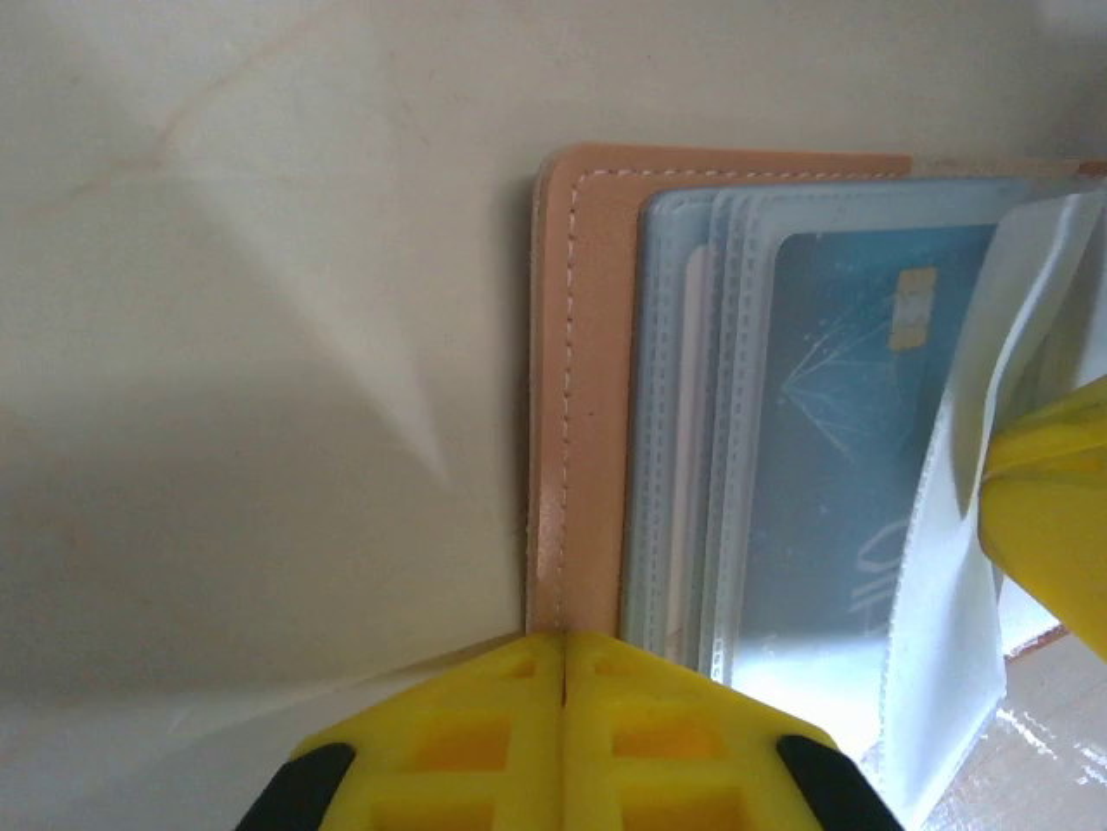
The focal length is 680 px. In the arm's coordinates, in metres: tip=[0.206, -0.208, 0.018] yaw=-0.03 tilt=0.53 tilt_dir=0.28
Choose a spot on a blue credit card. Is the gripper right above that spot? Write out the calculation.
Blue credit card: at (846, 435)
Where the gripper would land: (557, 658)
Offset right in the picture ≈ 0.039 m
Offset up in the picture ≈ 0.030 m
Picture right, in the arm's axes = (cos(yaw), sin(yaw)) = (cos(-0.03), sin(-0.03)) = (1.000, -0.030)
Picture up, in the arm's axes = (-sin(yaw), cos(yaw)) = (0.030, 1.000)
Move = offset right * picture right + offset up * picture up = 0.039 * (1.000, -0.030) + 0.030 * (0.030, 1.000) = (0.040, 0.029) m
Goal = tip + move = (0.206, -0.208) + (0.040, 0.029) = (0.246, -0.179) m
Distance to move = sqrt(0.040^2 + 0.029^2) = 0.049 m
Lined up (within 0.02 m)? 0.049 >= 0.02, so no
